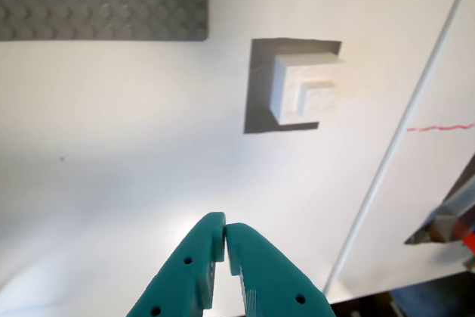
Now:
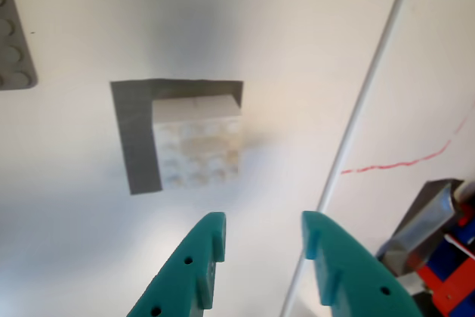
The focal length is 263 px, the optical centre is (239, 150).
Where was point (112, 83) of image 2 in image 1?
[252, 40]
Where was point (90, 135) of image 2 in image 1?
[229, 80]
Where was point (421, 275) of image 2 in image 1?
[467, 243]
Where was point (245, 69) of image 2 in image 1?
[344, 33]
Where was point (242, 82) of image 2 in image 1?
[340, 42]
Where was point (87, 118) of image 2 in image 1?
[230, 67]
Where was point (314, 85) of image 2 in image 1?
[395, 48]
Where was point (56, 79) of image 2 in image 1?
[219, 35]
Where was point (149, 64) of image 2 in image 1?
[280, 26]
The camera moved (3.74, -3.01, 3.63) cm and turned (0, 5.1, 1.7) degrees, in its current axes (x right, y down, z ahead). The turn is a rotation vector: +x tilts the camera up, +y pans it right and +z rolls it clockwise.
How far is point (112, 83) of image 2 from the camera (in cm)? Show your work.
Match in image 1: (252, 40)
Lens distortion: small
Without the rotation = (252, 40) rotated by (0, -5.1, -1.7) degrees = (225, 40)
Disparity in x = 225 - 112 = 113 px
Pixels from centre = 225 - 239 = -14 px
Depth = (focal length × move right - pixels from centre × move ahead) / disparity = (263 × 3.74 - (-14) × 3.63) / 113 = (983.62 - (-50.82)) / 113 = 1034.44 / 113 = 9.2 cm
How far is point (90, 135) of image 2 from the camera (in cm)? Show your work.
Match in image 1: (229, 80)
Lens distortion: small
Without the rotation = (229, 80) rotated by (0, -5.1, -1.7) degrees = (203, 80)
Disparity in x = 203 - 90 = 113 px
Pixels from centre = 203 - 239 = -36 px
Depth = (focal length × move right - pixels from centre × move ahead) / disparity = (263 × 3.74 - (-36) × 3.63) / 113 = (983.62 - (-130.68)) / 113 = 1114.3 / 113 = 9.9 cm
